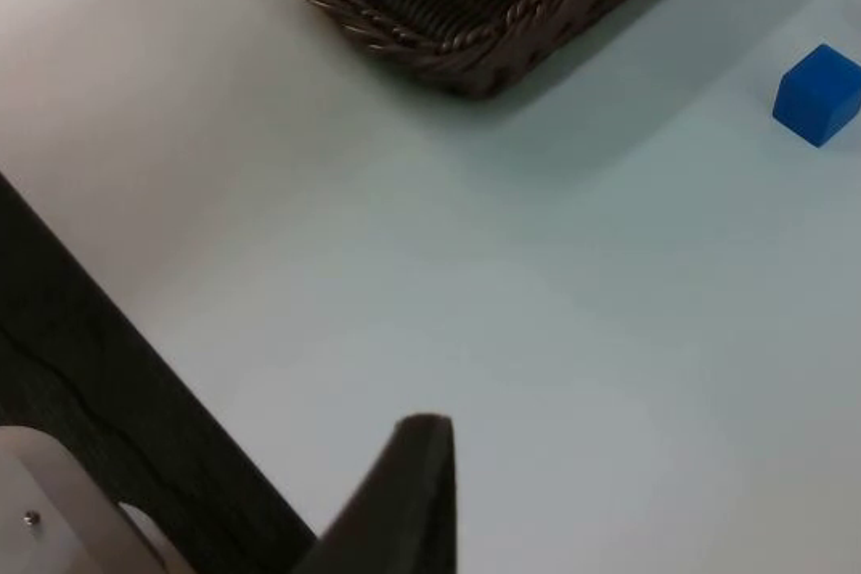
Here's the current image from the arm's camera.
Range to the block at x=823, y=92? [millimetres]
~442 millimetres
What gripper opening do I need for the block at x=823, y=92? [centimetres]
~3.9 centimetres
